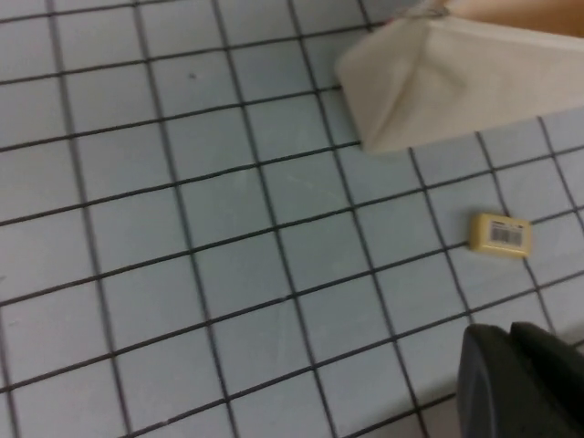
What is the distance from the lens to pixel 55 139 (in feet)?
1.000

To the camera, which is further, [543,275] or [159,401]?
[543,275]

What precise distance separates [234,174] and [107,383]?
13.1 centimetres

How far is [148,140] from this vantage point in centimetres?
31.5

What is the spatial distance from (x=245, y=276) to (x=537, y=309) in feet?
0.598

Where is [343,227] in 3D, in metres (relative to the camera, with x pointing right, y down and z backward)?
(0.032, -0.002, -0.326)

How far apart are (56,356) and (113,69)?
16.4 cm

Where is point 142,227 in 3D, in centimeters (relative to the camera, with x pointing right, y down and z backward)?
(-7.9, -0.2, -30.0)

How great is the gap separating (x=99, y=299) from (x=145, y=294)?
0.074ft

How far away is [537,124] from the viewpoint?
0.387 m

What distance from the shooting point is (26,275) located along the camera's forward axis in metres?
0.280

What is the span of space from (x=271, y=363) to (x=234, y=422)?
0.113 ft

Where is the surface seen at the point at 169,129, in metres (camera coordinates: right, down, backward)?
(-0.069, -0.059, -0.320)

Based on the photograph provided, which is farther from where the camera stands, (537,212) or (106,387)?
(537,212)

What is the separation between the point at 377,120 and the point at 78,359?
0.683 feet

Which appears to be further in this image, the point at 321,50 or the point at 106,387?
the point at 321,50

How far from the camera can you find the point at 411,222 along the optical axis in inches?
13.35

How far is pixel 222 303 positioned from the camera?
0.298 m

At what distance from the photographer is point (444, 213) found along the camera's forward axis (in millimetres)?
347

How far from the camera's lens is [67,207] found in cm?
29.5

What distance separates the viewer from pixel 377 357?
0.310 meters
